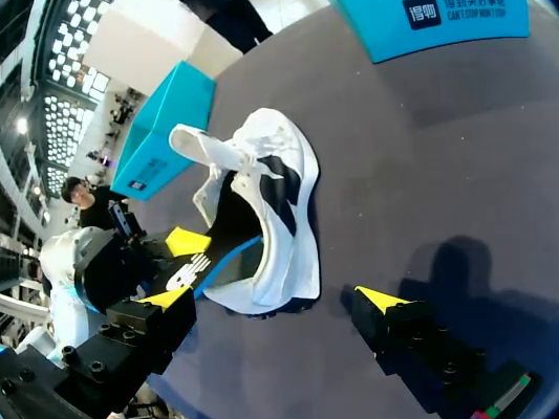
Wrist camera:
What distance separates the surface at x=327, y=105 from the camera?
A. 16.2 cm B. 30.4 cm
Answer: B.
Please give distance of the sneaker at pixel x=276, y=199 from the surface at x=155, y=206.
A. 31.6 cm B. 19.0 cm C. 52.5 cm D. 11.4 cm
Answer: C.
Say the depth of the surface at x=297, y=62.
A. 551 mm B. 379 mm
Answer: B.
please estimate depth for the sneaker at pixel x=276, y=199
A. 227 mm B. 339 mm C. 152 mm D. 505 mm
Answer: A.
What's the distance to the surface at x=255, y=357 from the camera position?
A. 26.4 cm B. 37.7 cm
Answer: A.
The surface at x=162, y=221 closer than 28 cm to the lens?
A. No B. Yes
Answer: A.
